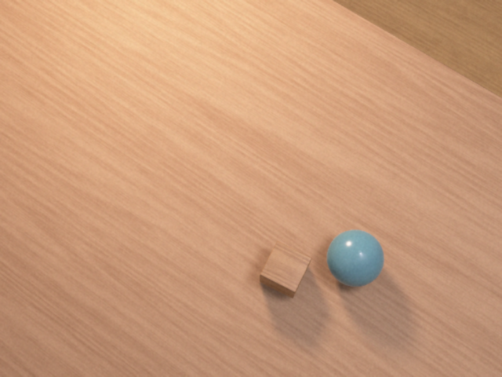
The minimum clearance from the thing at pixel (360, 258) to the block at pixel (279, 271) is 19 millimeters.
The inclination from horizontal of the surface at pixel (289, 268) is 0 degrees.
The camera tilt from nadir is 19 degrees.
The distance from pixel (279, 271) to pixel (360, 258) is 93 millimeters.
